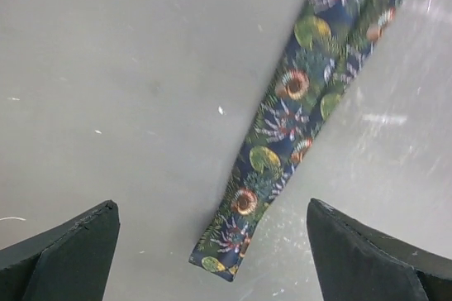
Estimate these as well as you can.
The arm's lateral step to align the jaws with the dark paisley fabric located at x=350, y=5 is 8.9 cm to the right.
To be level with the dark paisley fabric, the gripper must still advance 13.1 cm.
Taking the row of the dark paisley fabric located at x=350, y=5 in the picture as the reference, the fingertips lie below it.
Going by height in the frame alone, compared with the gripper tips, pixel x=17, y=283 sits lower.
